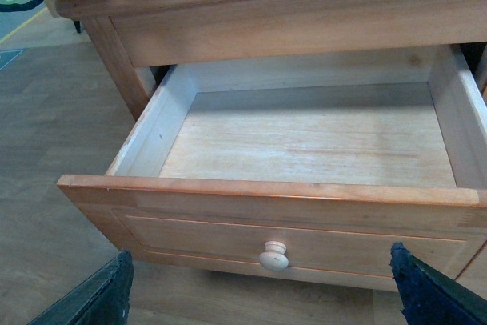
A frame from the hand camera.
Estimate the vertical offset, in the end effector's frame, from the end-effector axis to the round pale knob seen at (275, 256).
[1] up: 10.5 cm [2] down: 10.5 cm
2
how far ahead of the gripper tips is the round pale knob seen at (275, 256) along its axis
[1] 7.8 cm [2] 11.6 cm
2
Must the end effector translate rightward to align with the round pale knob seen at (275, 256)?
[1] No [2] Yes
2
